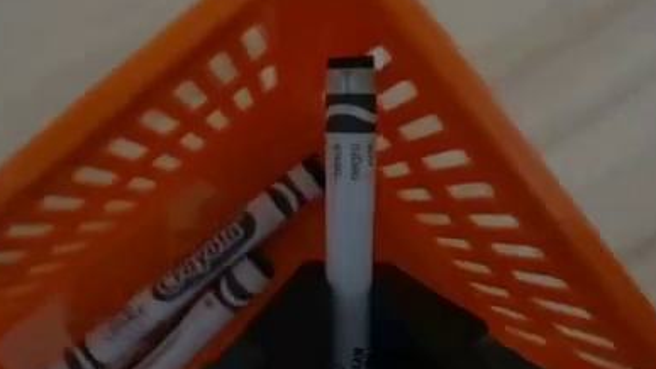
Q: What's the z-distance of the spot at pixel (655, 297) from the camera?
A: 14.4 centimeters
Q: What's the z-distance of the spot at pixel (487, 16) from the camera?
A: 13.5 centimeters
Q: What's the z-distance of the spot at pixel (316, 357) from the camera?
A: 6.8 centimeters
Q: What's the z-distance of the spot at pixel (214, 219) from the camera?
A: 12.7 centimeters
Q: What's the z-distance of the spot at pixel (621, 58) from the camera?
A: 13.9 centimeters
Q: What's the z-distance of the spot at pixel (528, 85) from the camera?
A: 13.7 centimeters
Q: How far from the camera would you say the spot at pixel (114, 17) is?
A: 12.7 centimeters
